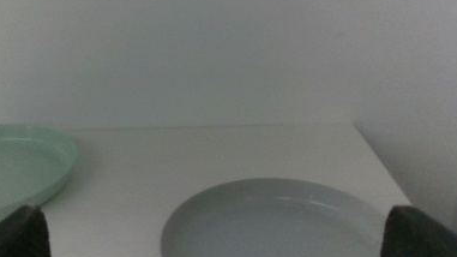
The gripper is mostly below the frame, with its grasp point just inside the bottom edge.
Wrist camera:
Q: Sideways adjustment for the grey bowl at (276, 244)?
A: 6.4 cm right
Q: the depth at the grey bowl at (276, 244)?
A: ~43.8 cm
